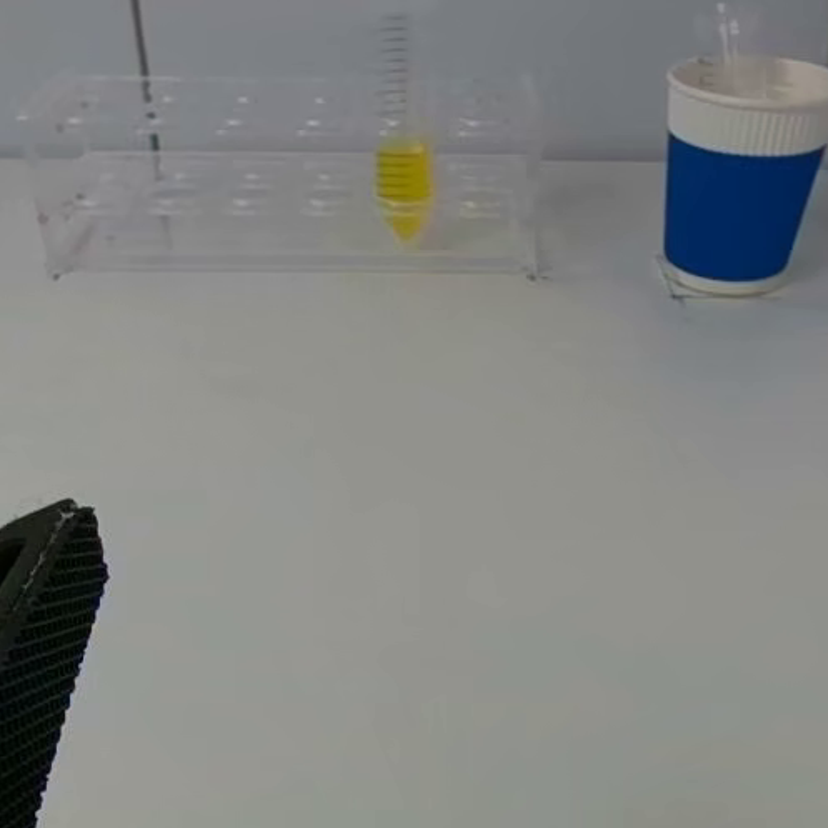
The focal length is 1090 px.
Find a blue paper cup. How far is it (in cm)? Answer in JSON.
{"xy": [748, 137], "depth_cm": 45.0}
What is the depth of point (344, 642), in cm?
31.7
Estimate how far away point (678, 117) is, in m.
0.466
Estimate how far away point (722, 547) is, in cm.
35.6
